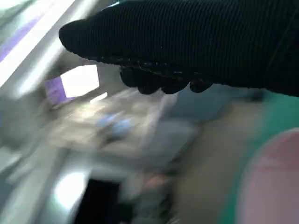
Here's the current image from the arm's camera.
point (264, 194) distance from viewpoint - 231 mm
